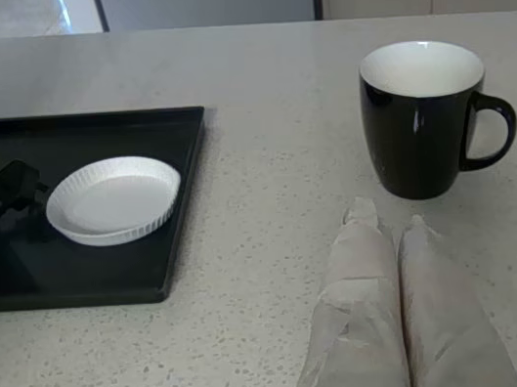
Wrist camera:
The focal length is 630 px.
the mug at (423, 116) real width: 9 centimetres
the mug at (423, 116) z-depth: 43 centimetres
